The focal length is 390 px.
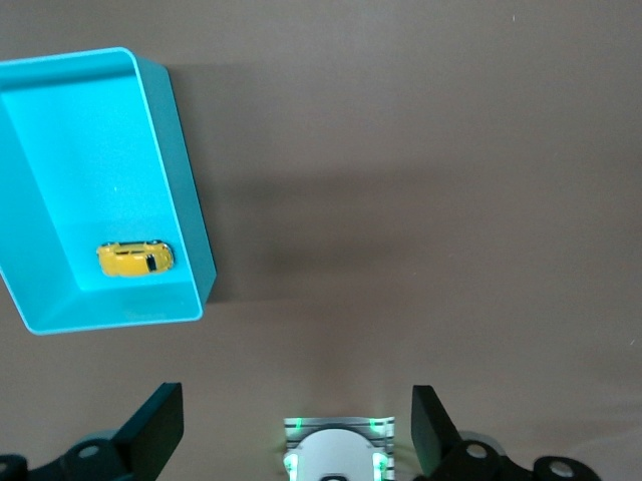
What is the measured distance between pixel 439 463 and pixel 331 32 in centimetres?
47.9

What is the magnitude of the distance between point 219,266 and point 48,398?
16.79 inches

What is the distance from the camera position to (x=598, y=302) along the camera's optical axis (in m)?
0.594

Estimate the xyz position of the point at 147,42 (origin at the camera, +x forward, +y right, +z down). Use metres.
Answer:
(0.472, -0.216, -0.248)

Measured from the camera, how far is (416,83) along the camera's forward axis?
1.584 feet

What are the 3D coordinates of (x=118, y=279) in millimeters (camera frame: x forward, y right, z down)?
(594, -316, 53)

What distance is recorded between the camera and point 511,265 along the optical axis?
0.573 meters

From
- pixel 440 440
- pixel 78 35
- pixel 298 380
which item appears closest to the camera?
pixel 440 440

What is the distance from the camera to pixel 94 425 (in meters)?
0.712

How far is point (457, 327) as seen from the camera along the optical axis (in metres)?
0.615

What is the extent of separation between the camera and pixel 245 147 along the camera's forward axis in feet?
1.698

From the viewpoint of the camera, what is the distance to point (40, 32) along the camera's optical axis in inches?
18.52

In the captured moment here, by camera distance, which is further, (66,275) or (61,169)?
(66,275)

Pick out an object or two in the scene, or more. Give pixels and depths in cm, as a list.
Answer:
- bin [188,200]: 49.5 cm
- car [133,259]: 54.2 cm

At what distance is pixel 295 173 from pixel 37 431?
2.272 feet

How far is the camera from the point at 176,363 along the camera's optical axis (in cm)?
65.5

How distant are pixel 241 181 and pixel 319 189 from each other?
0.108 m

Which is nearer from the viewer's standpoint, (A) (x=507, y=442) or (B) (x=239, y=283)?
(B) (x=239, y=283)
